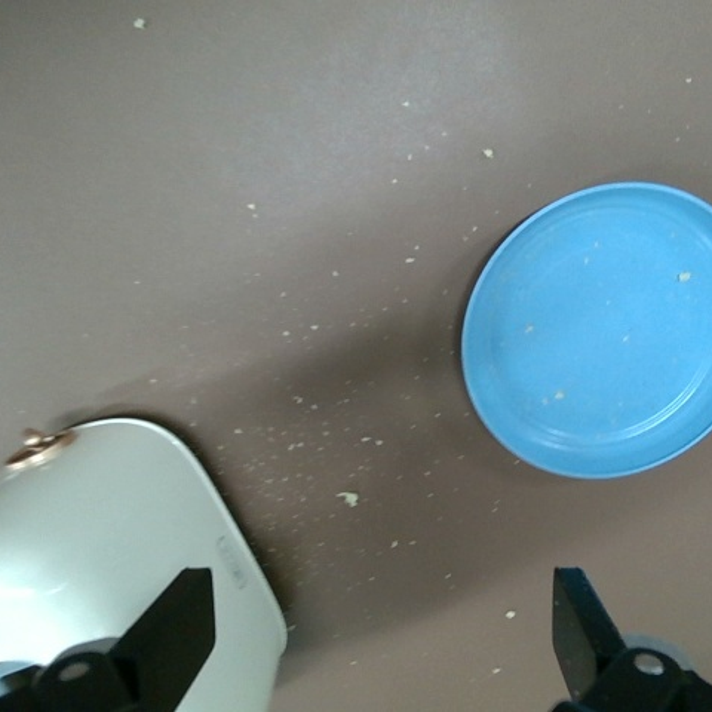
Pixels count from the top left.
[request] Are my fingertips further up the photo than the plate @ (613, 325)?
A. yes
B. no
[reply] B.
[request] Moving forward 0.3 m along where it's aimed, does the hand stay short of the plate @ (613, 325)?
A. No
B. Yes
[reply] A.
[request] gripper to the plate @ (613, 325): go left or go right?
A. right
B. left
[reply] A.
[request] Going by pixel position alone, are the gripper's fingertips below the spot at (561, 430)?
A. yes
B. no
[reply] A.
